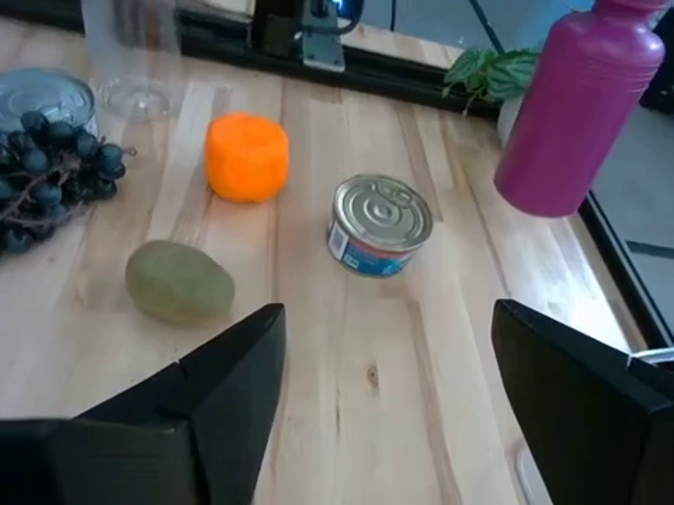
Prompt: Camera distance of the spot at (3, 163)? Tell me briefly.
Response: 12.5in from the camera.

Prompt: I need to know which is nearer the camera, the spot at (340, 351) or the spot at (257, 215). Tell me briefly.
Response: Going with the spot at (340, 351).

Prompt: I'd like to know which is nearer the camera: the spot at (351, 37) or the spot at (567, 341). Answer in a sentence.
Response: I'd say the spot at (567, 341).

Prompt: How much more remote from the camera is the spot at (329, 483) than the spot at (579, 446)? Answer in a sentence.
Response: My estimate is 8.1in.

